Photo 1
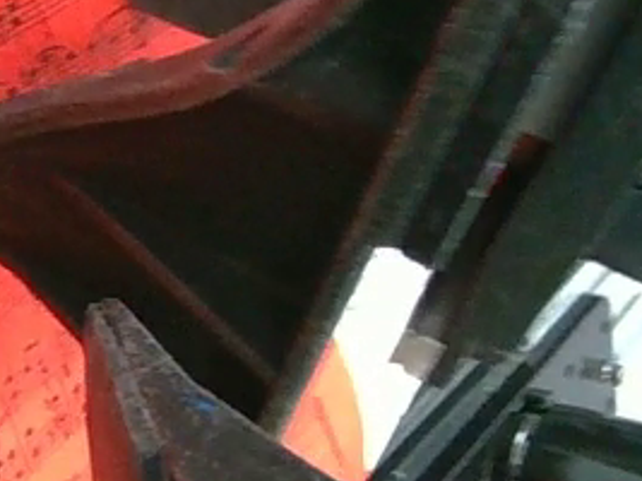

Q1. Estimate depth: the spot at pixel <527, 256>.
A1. It's 15.0 cm away.

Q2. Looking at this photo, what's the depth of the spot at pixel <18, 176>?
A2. Around 15.5 cm.

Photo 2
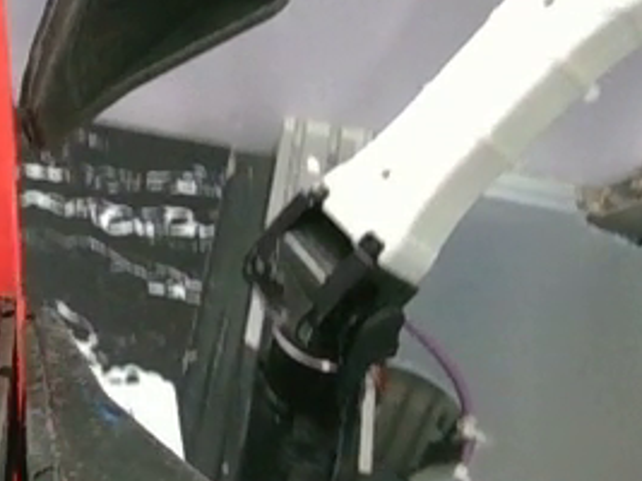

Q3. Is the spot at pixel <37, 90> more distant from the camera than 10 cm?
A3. Yep

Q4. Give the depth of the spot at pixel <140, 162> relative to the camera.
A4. 84.3 cm or so.

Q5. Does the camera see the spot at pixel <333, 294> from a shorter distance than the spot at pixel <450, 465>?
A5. Yep

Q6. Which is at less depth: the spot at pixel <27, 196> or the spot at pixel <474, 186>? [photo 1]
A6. The spot at pixel <474, 186> is closer to the camera.

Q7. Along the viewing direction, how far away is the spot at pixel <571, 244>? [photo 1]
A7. I'd say 14.8 cm.

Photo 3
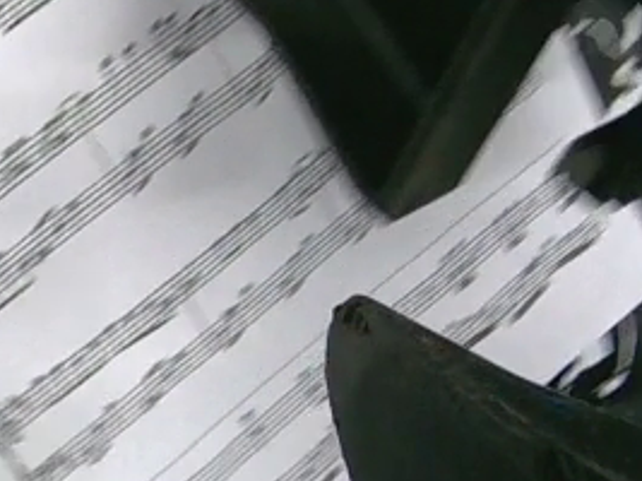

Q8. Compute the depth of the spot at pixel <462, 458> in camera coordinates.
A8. I'd estimate 11.2 cm.

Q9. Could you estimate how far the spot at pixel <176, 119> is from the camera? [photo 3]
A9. The spot at pixel <176, 119> sits about 25.4 cm away.

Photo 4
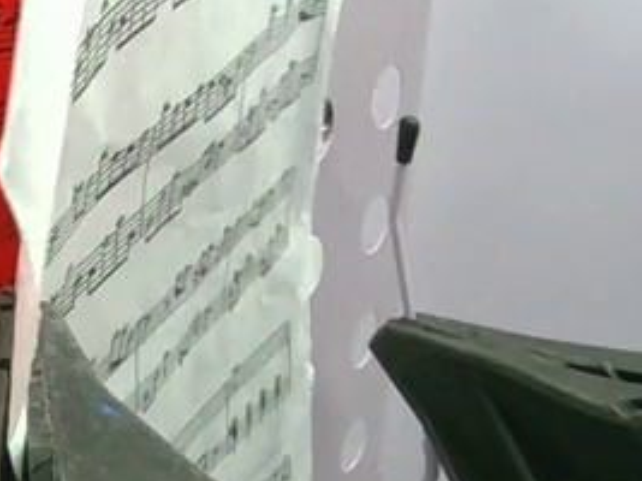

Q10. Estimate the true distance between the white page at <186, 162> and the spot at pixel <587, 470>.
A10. It's about 18.0 cm.

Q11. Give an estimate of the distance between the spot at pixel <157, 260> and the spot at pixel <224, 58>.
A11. The distance is about 3.0 cm.

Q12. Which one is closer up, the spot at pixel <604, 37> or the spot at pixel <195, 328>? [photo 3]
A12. The spot at pixel <195, 328>, it seems.

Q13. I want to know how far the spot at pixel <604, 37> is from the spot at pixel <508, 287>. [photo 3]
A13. About 7.7 cm, straight-line.

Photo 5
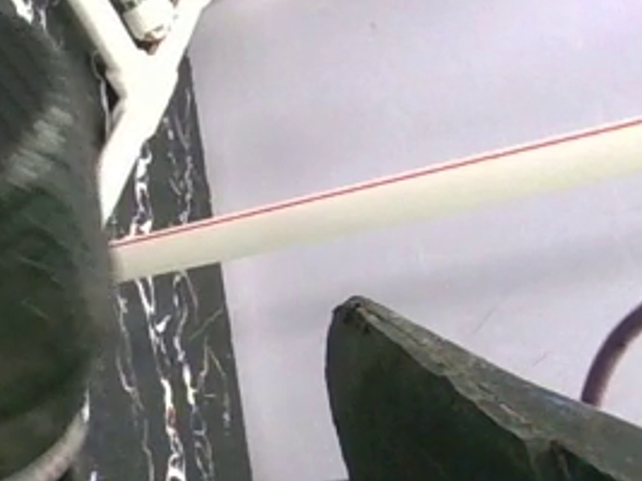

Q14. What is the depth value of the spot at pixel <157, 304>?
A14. The spot at pixel <157, 304> sits about 77.7 cm away.

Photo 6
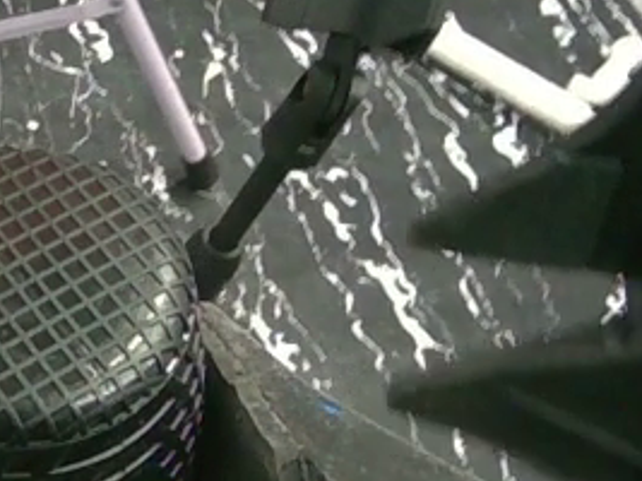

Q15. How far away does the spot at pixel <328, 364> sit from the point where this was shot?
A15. Looks like 61.5 cm.

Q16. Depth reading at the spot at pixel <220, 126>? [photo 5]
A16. It's about 92.3 cm away.

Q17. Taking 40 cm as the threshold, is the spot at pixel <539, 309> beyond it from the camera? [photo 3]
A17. Nope

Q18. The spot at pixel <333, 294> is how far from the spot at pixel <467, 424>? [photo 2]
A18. The distance is about 17.7 cm.

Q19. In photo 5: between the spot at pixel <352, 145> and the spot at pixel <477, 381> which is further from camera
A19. That would be the spot at pixel <352, 145>.

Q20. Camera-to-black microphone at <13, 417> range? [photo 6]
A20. That's 9.4 cm.

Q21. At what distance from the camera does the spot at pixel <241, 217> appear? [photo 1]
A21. 14.0 cm or so.

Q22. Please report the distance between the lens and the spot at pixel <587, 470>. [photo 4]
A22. Roughly 29.1 cm from the viewpoint.

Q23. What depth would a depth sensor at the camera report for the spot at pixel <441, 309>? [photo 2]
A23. Looks like 79.4 cm.

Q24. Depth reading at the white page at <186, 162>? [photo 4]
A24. The depth is 14.6 cm.

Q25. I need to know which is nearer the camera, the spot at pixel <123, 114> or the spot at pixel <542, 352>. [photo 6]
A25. Should be the spot at pixel <542, 352>.

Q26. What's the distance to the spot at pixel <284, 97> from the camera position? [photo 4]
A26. About 16.9 cm from the camera.

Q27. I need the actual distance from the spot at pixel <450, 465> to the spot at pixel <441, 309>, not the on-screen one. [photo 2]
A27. The distance is about 13.7 cm.

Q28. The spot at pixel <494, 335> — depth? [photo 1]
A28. 16.3 cm.

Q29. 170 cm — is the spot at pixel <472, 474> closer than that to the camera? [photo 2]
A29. Yep

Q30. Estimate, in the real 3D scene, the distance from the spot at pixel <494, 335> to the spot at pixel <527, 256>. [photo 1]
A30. My estimate is 1.7 cm.

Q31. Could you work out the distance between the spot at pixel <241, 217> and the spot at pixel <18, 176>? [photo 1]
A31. Approximately 3.9 cm.

